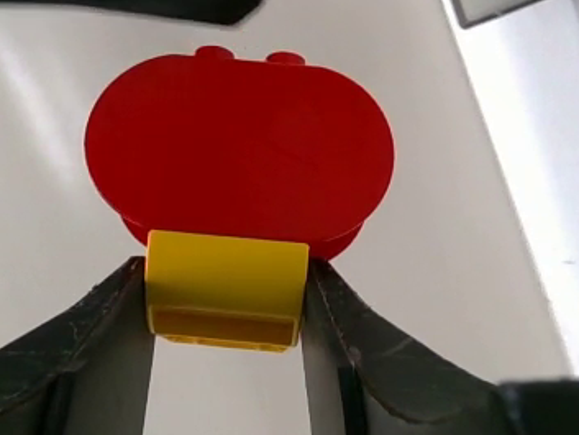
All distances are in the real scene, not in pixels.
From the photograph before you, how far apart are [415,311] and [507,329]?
84 mm

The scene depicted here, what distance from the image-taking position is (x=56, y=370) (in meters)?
0.082

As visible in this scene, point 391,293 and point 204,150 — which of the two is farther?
point 391,293

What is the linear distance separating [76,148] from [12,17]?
12.1 cm

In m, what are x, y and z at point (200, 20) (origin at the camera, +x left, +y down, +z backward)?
(0.020, -0.044, -0.140)

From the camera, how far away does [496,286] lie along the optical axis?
57.3cm

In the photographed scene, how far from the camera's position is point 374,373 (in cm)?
8.1

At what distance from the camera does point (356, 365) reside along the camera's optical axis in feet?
0.277

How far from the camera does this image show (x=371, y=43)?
1.776ft

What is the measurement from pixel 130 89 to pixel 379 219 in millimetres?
444

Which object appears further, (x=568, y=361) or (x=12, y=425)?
(x=568, y=361)

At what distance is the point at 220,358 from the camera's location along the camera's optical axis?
22.00 inches

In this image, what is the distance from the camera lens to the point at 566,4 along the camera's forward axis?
0.377 meters

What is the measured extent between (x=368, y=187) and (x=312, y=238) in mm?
15

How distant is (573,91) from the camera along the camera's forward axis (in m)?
0.407

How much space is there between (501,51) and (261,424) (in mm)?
365

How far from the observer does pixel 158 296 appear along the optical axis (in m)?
0.127

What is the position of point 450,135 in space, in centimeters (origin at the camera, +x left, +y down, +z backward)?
(-13.6, -7.0, -55.5)

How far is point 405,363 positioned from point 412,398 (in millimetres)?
15

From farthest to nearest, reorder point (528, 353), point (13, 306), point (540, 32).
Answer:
point (528, 353), point (13, 306), point (540, 32)

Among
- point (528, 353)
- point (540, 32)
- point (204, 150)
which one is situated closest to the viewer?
point (204, 150)

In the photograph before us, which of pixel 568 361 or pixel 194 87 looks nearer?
pixel 194 87

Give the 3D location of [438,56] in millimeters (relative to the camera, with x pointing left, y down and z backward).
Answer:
(-126, -136, -547)
